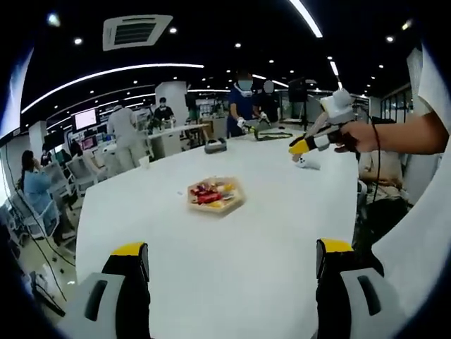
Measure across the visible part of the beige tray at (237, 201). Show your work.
True size ~ 20.0 cm
Edges: (187, 195), (244, 195)
Size in the image = 244 - 187 = 57 px
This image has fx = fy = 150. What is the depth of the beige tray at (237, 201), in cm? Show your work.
Distance from the camera = focal length * true size / size in the image = 150 * 20.0 / 57 = 52.6 cm
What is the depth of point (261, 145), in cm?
118.0
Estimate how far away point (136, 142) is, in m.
1.92
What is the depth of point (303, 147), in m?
0.30
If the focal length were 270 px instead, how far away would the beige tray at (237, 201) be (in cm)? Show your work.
Distance from the camera = focal length * true size / size in the image = 270 * 20.0 / 57 = 94.7 cm
